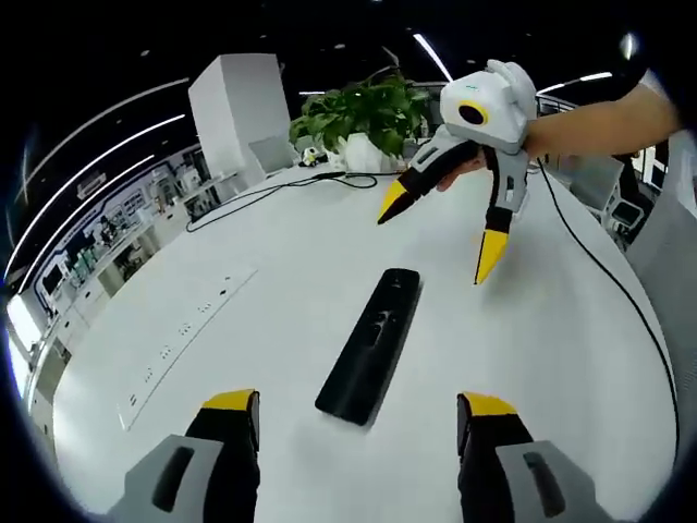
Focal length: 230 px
From the image, the width of the long black remote control at (354, 389) is estimated at 4.0 cm.
Comparing the leafy green plant at (386, 109) with the long black remote control at (354, 389), the nearer to the camera is the long black remote control.
The distance of the leafy green plant at (386, 109) from the long black remote control at (354, 389) is about 56.6 cm.
